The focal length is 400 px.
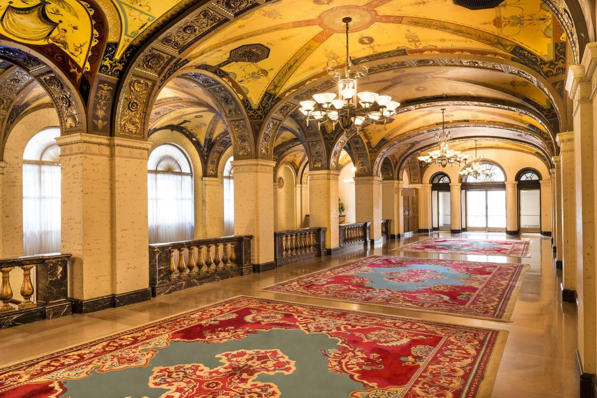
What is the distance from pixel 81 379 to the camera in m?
3.45

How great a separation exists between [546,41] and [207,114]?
9998mm

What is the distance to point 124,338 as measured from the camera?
4480 mm

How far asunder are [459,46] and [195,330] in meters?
6.30

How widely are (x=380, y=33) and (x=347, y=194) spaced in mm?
16001

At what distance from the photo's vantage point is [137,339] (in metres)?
4.45

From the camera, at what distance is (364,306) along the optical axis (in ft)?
19.4

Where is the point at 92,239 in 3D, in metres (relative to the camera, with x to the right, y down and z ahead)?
(-2.99, 0.59, 5.80)

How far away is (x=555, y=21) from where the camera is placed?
5.79 meters

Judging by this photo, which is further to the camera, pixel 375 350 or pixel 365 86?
pixel 365 86

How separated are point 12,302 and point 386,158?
14688mm

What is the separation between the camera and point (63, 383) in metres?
3.37

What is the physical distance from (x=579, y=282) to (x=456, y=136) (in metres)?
14.4

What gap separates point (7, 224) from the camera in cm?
978

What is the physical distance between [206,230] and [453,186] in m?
12.9

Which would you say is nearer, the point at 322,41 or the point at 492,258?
the point at 322,41

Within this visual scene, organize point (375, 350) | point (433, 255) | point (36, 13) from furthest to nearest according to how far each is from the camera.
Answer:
point (433, 255), point (36, 13), point (375, 350)

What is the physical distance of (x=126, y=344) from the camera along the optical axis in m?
4.29

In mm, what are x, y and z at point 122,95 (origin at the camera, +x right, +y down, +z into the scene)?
(-2630, -1541, 5973)

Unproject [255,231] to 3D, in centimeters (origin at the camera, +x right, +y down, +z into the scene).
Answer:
(-98, 75, 914)

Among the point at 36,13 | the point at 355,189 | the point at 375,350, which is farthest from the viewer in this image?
the point at 355,189

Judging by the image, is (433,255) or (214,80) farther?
(433,255)

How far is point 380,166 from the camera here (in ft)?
51.2
